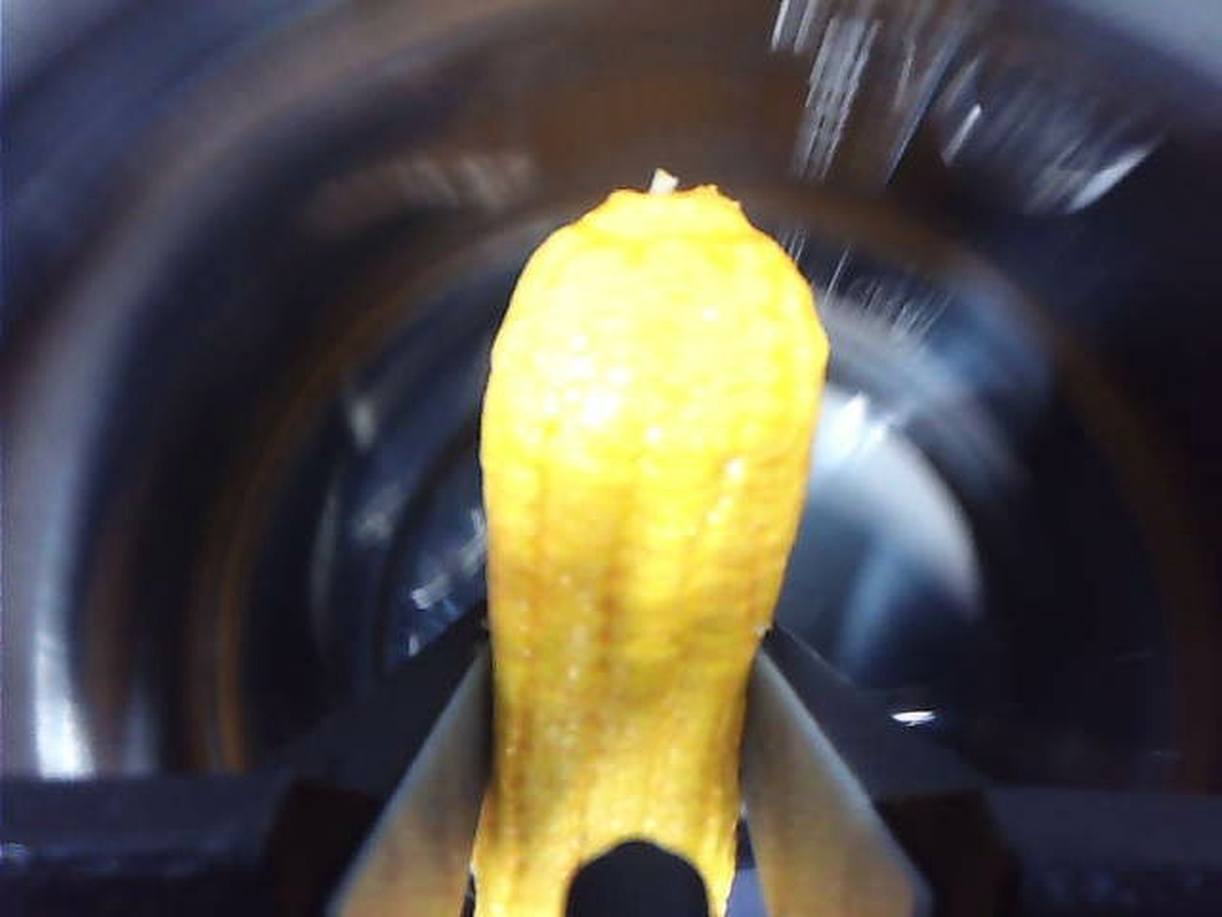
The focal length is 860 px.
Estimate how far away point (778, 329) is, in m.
0.093
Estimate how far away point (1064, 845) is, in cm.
5.6
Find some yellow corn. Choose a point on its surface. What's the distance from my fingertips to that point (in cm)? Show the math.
Where the fingertips would meet: pixel (625, 622), depth ≈ 13.4 cm
Yellow corn: pixel (640, 535), depth ≈ 9.3 cm
Forward = object depth - fingertip depth = 9.3 - 13.4 = -4.1 cm
Right of the fingertips ≈ 0.2 cm
Down from the fingertips ≈ -1.7 cm
Total distance = √(forward² + right² + down²) = √((-4.1)² + 0.2² + (-1.7)²) = 4.4 cm
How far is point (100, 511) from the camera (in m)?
0.162
